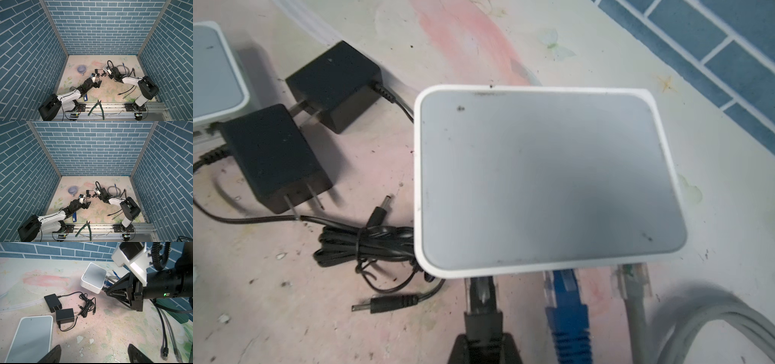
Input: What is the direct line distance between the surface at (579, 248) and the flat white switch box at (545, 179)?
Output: 3 cm
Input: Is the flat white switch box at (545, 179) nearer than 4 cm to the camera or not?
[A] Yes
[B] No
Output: [B] No
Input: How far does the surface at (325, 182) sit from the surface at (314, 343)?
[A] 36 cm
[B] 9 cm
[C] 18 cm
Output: [B] 9 cm
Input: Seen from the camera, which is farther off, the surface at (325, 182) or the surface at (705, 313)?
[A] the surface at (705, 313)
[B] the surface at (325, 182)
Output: [A] the surface at (705, 313)
